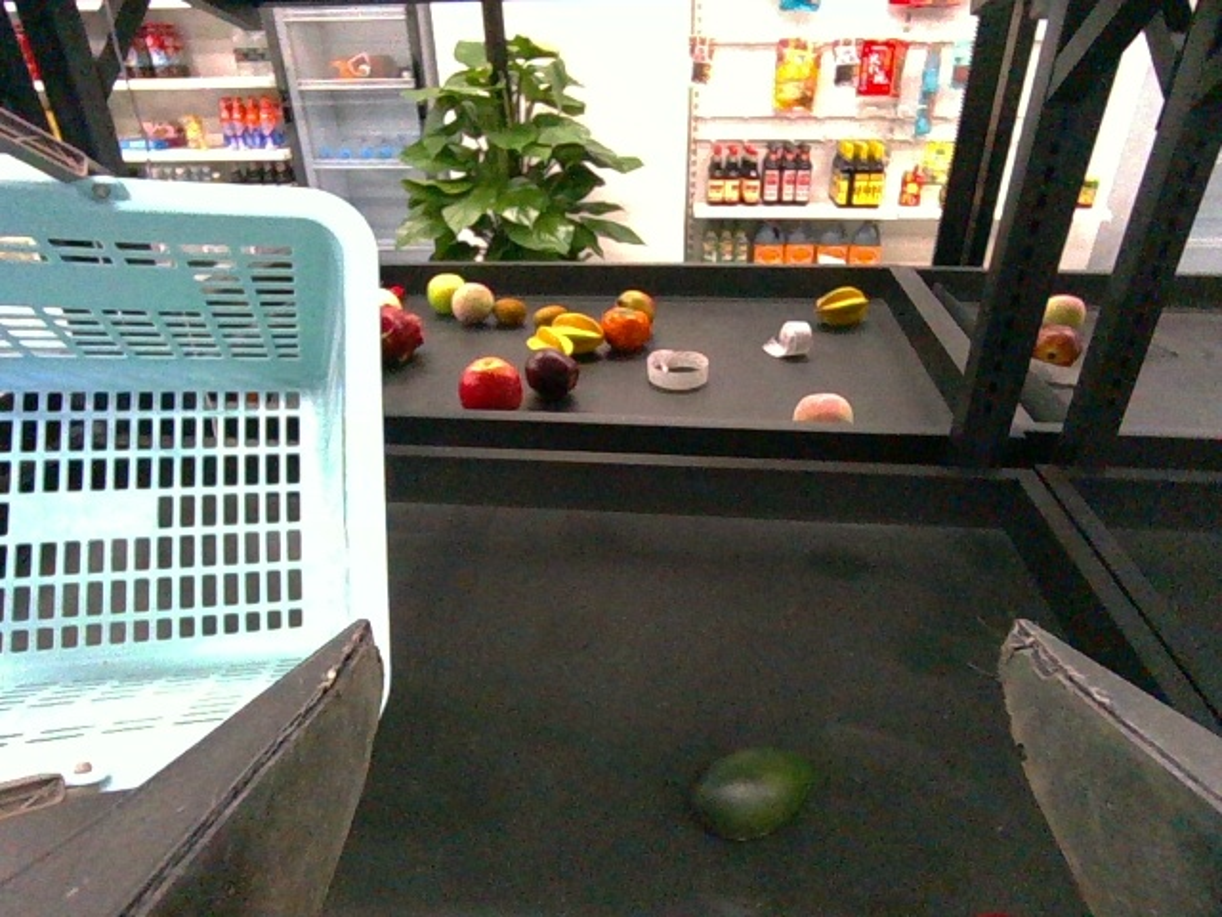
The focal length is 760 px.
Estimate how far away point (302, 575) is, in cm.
51.5
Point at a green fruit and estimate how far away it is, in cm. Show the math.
Pixel: (753, 791)
Edge pixels: (712, 831), (790, 753)
Apparent size = sqrt((790 - 712)^2 + (831 - 753)^2) = 110 px
Real size ≈ 7.9 cm
Distance from the camera = focal length * real size / apparent size = 760 * 7.9 / 110 = 54.6 cm
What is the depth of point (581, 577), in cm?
80.0
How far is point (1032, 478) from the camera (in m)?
0.835
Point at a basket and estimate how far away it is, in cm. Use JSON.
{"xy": [193, 497], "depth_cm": 50.8}
